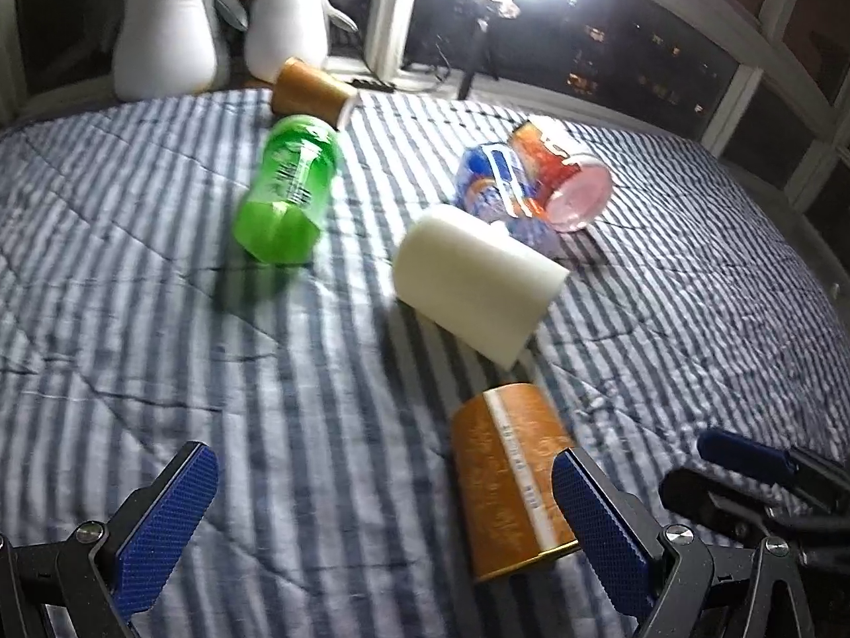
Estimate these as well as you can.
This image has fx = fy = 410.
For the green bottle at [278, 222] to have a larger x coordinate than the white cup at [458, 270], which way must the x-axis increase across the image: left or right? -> left
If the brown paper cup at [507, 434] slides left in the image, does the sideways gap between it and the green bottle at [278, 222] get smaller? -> yes
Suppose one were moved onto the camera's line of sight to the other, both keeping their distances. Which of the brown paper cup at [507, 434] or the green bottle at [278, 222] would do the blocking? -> the brown paper cup
